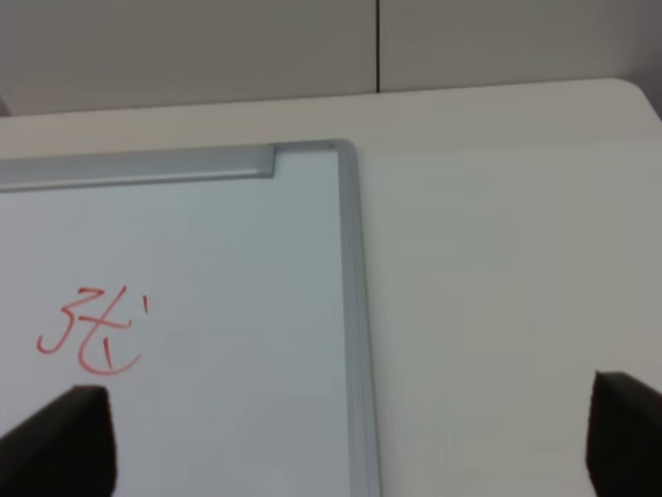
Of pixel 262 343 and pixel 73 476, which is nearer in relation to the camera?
pixel 73 476

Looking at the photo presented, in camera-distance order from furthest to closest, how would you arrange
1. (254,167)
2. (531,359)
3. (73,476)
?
(254,167) → (531,359) → (73,476)

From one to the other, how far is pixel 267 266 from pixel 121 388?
139 millimetres

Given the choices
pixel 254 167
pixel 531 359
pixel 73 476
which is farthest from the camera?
pixel 254 167

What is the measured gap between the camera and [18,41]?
0.619 m

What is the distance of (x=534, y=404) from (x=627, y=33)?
41.6 centimetres

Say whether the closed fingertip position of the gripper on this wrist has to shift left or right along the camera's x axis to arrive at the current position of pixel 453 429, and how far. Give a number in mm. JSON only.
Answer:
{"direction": "right", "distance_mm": 72}

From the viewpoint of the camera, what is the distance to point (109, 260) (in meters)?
0.511

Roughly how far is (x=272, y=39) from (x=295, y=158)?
130 millimetres

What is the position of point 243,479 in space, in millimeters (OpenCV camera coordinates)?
(-51, 135, 373)

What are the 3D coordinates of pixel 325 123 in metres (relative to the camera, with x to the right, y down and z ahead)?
(-0.004, -0.129, 0.626)

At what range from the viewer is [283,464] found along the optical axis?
14.87 inches

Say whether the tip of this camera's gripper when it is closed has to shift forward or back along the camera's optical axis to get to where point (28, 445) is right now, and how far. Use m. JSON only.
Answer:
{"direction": "back", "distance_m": 0.029}

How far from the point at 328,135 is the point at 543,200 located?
0.698 feet

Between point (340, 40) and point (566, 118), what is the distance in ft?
0.755

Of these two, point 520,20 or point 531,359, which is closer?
point 531,359

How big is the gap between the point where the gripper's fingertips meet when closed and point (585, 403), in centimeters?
32.0

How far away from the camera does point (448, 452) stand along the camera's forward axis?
37.8cm

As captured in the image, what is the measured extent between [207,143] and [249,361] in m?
0.271

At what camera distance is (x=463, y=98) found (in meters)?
0.635

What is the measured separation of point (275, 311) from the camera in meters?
0.460

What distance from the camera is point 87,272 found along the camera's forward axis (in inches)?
19.85

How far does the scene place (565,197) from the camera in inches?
20.52

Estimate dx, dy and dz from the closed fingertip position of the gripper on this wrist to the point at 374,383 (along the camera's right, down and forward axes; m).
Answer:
(0.025, 0.056, 0.295)

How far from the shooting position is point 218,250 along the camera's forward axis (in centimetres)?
50.9

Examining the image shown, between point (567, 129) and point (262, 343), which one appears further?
point (567, 129)

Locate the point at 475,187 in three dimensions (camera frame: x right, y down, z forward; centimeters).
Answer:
(12.6, -5.6, 53.9)
